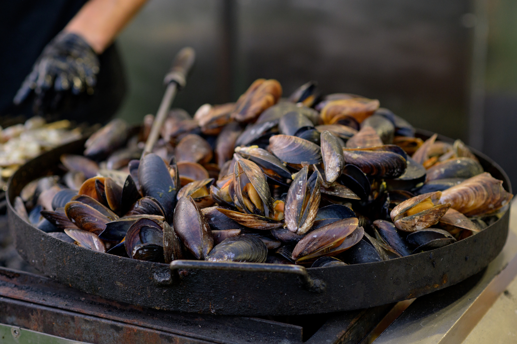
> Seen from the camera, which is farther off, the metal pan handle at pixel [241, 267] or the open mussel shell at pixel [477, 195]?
the open mussel shell
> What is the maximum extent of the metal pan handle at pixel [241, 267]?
14 cm
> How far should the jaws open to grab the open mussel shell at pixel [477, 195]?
4 cm
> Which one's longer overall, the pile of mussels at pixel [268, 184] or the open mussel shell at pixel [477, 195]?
the pile of mussels
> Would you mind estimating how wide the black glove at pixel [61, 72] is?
10 cm
